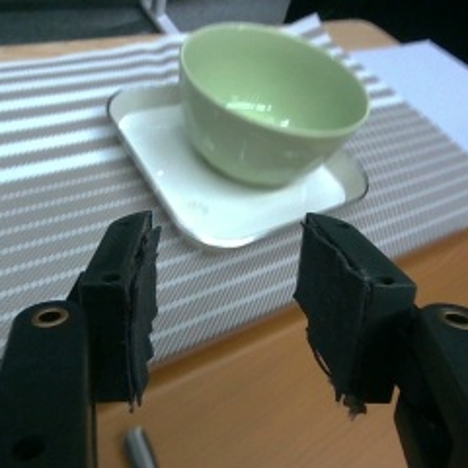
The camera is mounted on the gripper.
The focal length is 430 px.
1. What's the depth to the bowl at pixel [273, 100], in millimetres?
Around 318 mm.
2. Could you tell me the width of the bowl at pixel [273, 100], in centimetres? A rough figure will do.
12 cm or so.
